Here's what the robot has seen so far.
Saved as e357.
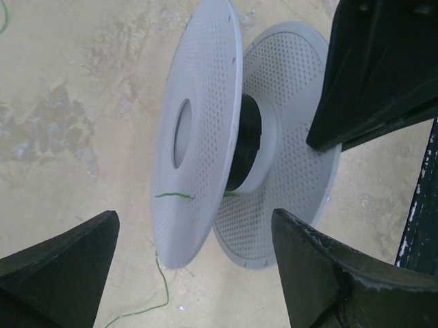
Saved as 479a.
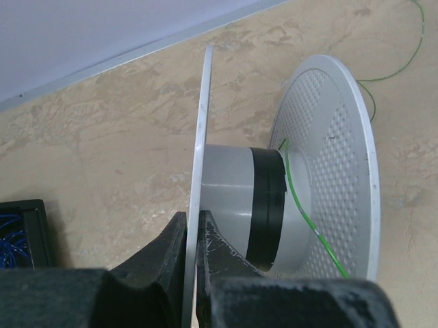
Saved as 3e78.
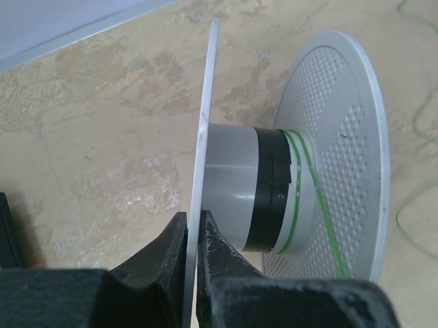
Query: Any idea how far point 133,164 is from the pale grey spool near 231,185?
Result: 25.8 cm.
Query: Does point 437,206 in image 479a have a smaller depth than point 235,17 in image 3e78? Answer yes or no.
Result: Yes.
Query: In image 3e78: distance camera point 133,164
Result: 38.7 cm.
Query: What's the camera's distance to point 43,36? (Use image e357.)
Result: 34.3 cm.
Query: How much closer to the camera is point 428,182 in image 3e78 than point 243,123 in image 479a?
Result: 7.5 cm.
